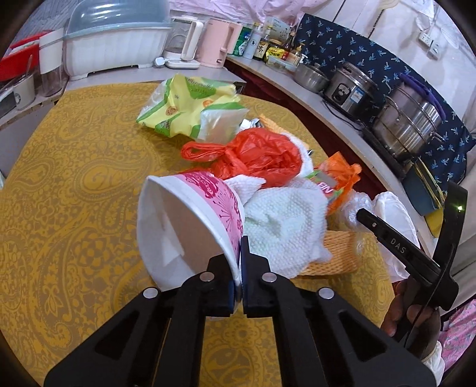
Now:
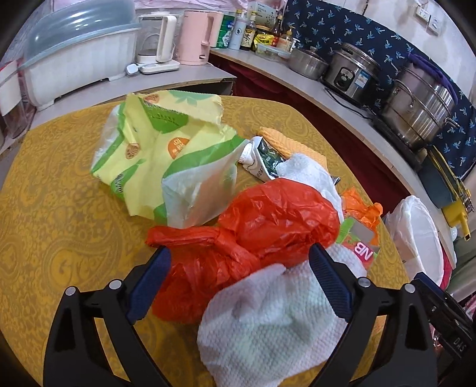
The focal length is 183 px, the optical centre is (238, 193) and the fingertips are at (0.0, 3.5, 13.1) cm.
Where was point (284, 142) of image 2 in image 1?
[275, 128]
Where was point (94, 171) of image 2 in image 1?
[140, 120]
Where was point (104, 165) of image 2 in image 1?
[148, 117]
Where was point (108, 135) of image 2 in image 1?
[155, 98]
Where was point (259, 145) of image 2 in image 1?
[256, 123]
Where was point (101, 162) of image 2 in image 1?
[147, 115]
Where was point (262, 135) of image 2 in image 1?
[259, 118]
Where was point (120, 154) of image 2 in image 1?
[162, 112]
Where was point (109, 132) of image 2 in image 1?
[156, 97]
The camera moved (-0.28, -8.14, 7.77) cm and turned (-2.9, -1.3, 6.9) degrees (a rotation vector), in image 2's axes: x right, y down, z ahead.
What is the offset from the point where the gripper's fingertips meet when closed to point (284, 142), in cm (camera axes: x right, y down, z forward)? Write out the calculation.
Same point in image 1: (275, 128)
Lens distortion: too large to triangulate
Depth ~ 27.3 cm
Right of the camera ~ 7.2 cm
Down from the camera ~ -8.0 cm
Offset = (right, down, depth) - fingertips = (7.2, -8.0, 27.3) - (0.0, 3.5, 13.1) = (7.2, -11.5, 14.2) cm
Between the fingers? no
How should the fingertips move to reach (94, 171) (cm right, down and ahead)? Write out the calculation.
Same point in image 1: (140, 120)
Lens distortion: too large to triangulate
Depth ~ 14.2 cm
Right of the camera ~ -14.5 cm
Down from the camera ~ -2.1 cm
Offset = (right, down, depth) - fingertips = (-14.5, -2.1, 14.2) - (0.0, 3.5, 13.1) = (-14.5, -5.6, 1.1) cm
Between the fingers? no
